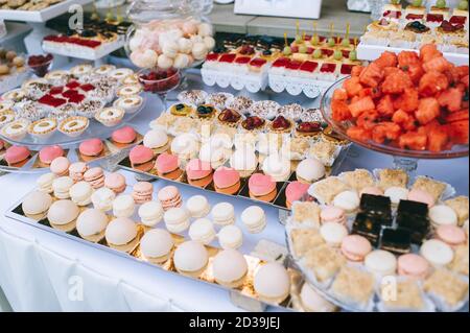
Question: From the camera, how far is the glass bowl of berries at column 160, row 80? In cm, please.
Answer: Somewhere near 133.2 cm.

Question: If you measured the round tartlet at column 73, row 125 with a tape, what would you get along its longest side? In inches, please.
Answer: 2.4 in, roughly.

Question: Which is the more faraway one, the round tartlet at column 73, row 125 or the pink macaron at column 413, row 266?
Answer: The round tartlet is further.

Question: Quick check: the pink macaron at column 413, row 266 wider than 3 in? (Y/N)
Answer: N

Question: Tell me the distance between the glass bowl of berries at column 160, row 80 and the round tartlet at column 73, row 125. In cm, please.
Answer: 19.2 cm

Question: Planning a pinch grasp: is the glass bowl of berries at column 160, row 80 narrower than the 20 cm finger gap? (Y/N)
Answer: Y

